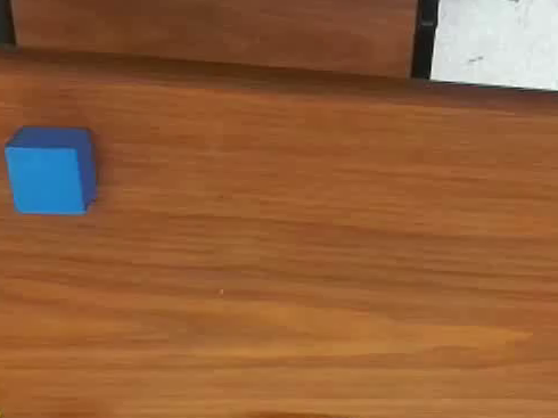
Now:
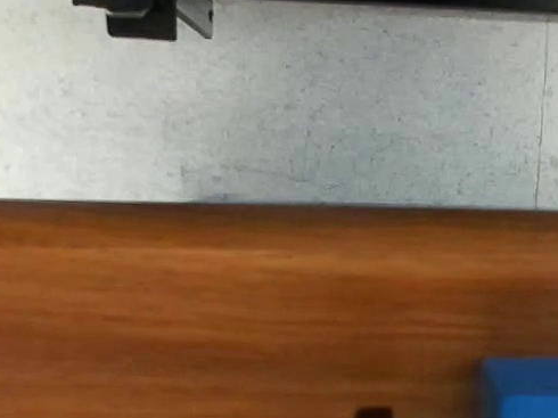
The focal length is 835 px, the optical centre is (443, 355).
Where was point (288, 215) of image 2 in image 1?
out of view
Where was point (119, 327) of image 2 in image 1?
out of view
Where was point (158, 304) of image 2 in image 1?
out of view
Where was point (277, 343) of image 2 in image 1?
out of view
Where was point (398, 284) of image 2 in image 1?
out of view
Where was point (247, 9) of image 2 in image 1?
out of view
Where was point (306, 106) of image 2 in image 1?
out of view
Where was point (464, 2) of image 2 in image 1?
out of view
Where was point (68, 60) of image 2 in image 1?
out of view
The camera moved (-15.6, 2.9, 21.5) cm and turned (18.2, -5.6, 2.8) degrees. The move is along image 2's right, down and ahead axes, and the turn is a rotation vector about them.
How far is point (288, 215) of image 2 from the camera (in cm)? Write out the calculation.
Same point in image 1: out of view, so can't triangulate
Depth by eye: about 17.4 cm
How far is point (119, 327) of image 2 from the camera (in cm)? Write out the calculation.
Same point in image 1: out of view, so can't triangulate
Depth by eye: about 17.1 cm
